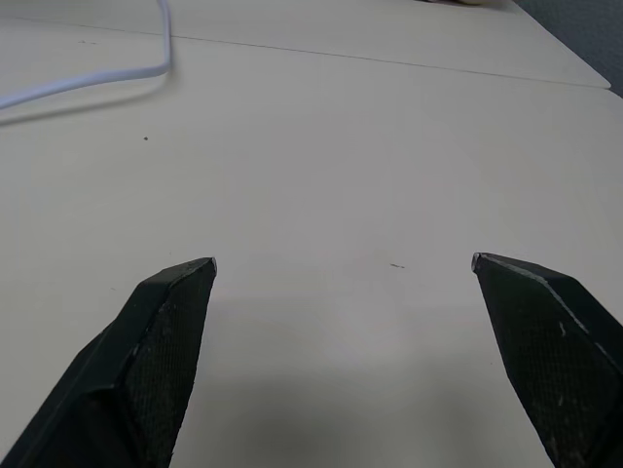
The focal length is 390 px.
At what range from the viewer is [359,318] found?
13.6 centimetres

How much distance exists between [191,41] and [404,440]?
0.276 metres

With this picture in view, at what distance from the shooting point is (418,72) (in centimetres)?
30.1

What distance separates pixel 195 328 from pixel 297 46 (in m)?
0.265

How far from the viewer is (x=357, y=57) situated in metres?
0.301

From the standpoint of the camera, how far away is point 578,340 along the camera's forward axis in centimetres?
6.3

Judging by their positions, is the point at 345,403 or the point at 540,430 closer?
the point at 540,430

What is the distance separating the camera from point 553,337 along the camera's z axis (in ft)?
0.227

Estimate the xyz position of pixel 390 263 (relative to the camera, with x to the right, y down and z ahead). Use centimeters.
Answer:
(3.4, 1.2, 15.5)

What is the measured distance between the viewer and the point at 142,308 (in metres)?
0.068

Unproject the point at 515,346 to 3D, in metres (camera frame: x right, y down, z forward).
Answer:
(0.045, 0.024, 0.082)

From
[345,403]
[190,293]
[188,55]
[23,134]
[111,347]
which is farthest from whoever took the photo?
[188,55]

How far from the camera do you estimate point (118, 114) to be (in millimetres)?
202

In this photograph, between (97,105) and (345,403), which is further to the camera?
(97,105)

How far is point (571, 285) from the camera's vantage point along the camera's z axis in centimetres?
7.2

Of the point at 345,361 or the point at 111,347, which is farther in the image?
the point at 345,361

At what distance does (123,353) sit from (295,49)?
280mm

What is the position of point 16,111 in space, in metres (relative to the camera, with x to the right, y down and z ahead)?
(-0.146, -0.061, 0.191)

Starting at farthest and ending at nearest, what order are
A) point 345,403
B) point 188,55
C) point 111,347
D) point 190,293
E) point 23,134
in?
point 188,55
point 23,134
point 345,403
point 190,293
point 111,347

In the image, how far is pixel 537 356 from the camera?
0.074 metres

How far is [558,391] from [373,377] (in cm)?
6.0

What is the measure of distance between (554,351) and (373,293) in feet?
0.254

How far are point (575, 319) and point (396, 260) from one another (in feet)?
0.305
